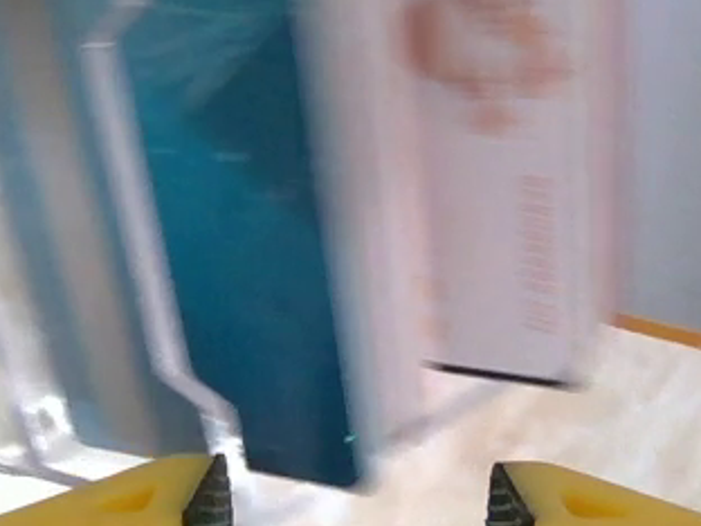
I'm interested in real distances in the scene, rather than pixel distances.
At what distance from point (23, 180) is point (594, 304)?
0.09 metres

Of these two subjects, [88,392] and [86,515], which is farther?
[88,392]

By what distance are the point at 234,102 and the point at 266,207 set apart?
0.047ft

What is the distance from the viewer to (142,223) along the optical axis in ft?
0.39

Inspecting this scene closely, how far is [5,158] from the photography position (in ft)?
0.43

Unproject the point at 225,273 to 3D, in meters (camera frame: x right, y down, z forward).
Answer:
(-0.017, 0.001, 0.118)

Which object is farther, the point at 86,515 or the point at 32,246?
the point at 32,246

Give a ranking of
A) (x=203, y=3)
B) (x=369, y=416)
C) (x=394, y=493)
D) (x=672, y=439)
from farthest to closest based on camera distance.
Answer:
1. (x=672, y=439)
2. (x=394, y=493)
3. (x=369, y=416)
4. (x=203, y=3)

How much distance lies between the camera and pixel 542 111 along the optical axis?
0.12 meters

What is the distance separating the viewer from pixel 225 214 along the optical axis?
0.376 ft

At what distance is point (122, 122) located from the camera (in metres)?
0.11

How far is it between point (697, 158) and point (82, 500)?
0.11 meters

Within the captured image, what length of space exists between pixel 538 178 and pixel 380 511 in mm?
135

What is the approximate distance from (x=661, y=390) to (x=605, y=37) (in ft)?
0.85

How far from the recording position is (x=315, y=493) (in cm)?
21.7

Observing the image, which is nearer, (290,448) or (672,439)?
(290,448)

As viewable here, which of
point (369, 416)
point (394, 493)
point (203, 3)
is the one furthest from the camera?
point (394, 493)

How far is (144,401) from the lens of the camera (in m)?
0.14

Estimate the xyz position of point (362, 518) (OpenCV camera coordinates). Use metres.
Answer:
(0.003, 0.065, 0.234)

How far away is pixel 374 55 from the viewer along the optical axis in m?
0.11

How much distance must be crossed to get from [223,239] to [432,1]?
4.3cm

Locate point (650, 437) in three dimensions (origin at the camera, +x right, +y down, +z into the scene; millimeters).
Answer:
(120, 69, 361)

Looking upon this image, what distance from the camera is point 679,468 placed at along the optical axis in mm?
393
